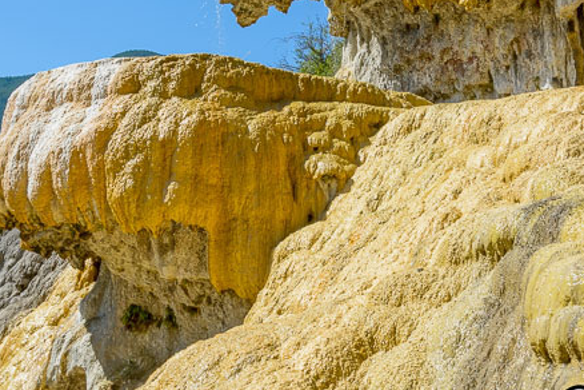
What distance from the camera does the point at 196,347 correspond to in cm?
703

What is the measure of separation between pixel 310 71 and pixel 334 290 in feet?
74.9

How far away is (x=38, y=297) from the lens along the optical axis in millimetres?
16752

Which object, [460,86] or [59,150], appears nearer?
[59,150]

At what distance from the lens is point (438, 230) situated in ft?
20.9

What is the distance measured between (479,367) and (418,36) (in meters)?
11.5

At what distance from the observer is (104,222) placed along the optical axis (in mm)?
9163

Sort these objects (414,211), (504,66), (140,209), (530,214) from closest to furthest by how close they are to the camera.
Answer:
(530,214), (414,211), (140,209), (504,66)

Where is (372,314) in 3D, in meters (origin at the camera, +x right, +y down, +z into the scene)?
(0.61, 0.90, 5.55)

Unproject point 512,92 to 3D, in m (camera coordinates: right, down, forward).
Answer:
(4.17, -1.93, 13.51)

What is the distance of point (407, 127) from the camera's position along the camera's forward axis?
879 cm

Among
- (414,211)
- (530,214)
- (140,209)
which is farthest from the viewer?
(140,209)

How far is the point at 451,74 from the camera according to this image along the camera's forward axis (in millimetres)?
14720

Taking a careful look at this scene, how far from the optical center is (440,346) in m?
4.88

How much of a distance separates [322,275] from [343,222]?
95cm

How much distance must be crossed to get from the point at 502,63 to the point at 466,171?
7525 millimetres

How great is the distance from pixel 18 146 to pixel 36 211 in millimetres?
926

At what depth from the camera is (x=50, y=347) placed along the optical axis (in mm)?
12278

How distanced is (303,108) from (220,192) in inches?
62.0

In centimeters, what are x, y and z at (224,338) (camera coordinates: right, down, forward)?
(-61, 131, 680)

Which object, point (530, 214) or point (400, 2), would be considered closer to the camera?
point (530, 214)

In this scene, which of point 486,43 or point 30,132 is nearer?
point 30,132

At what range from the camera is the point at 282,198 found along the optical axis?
8775 millimetres
